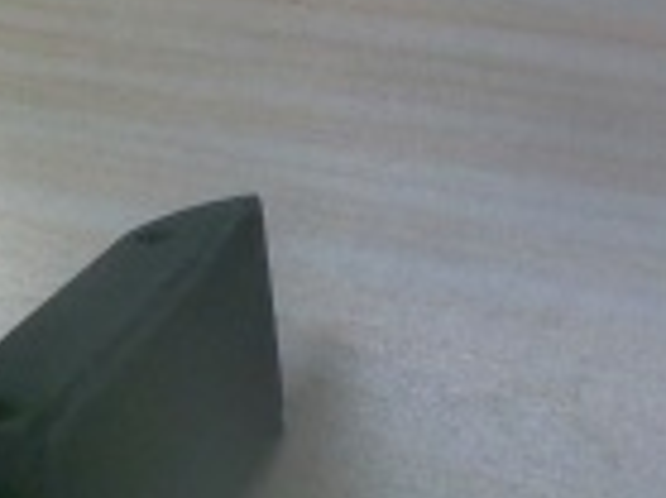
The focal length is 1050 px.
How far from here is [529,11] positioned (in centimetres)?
12.5

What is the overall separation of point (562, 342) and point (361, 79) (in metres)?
0.041

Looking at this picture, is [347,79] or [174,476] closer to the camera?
[174,476]

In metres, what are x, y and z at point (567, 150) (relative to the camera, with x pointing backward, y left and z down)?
(-0.116, -0.026, -0.011)

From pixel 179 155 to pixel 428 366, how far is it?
39 millimetres

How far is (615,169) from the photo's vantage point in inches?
4.46

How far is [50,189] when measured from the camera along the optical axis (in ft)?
0.419

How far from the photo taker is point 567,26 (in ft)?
0.403

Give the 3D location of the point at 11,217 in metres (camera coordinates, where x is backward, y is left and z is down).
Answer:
(-0.127, 0.034, -0.004)

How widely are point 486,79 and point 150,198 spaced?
1.58 inches

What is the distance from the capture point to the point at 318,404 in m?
0.109

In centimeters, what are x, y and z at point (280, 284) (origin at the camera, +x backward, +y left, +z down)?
(-11.7, 0.5, 0.4)

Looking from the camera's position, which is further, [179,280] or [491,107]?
[491,107]

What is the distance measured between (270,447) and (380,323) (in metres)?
0.016

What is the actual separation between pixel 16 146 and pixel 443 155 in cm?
4.9

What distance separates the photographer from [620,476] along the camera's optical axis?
0.099 m

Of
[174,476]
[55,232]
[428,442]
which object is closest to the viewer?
[174,476]

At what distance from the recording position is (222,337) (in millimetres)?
85

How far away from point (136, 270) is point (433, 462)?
38mm

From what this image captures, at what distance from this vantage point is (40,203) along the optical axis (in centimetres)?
12.7

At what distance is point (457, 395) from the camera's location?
10.6cm

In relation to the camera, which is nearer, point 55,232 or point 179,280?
point 179,280

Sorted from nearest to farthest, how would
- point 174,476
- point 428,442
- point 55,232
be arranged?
point 174,476 → point 428,442 → point 55,232
